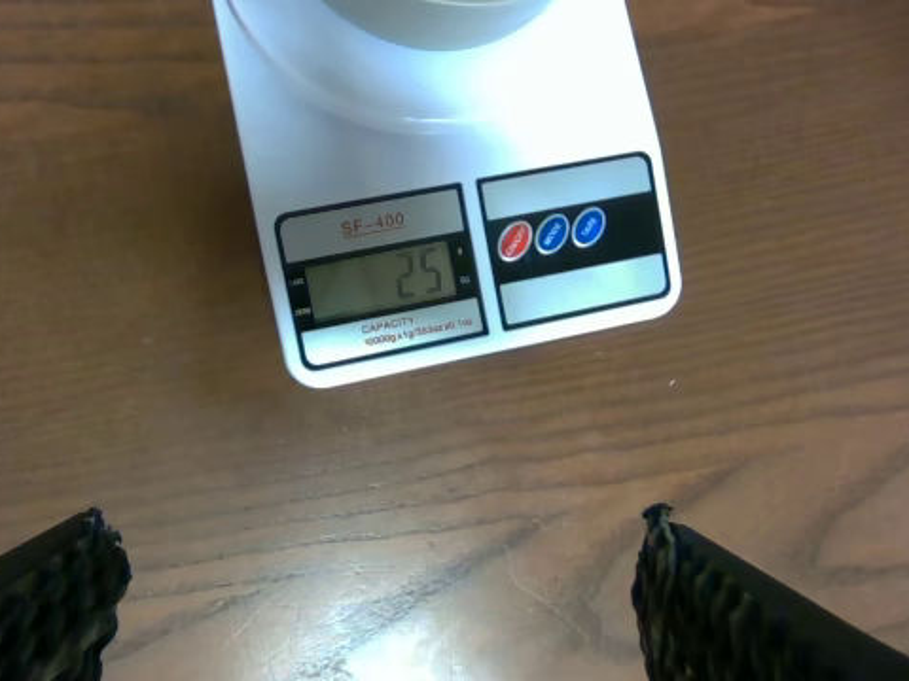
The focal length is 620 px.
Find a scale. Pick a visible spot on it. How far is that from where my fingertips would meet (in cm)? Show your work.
Where the fingertips would meet: at (379, 559), depth ≈ 9.5 cm
Scale: at (453, 167), depth ≈ 21.9 cm
Forward = object depth - fingertip depth = 21.9 - 9.5 = 12.4 cm
Right of the fingertips ≈ 2.5 cm
Down from the fingertips ≈ -9.6 cm
Total distance = √(forward² + right² + down²) = √(12.4² + 2.5² + (-9.6)²) = 15.9 cm
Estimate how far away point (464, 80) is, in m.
0.205
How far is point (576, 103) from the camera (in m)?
0.226
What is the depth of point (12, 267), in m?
0.221
